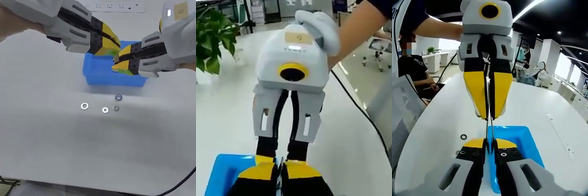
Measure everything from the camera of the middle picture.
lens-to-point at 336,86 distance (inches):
21
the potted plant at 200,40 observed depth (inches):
17
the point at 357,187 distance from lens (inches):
9
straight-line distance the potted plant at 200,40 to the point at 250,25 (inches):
55
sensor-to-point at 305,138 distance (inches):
6
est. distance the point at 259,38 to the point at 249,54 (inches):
19
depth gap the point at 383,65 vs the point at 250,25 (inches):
29
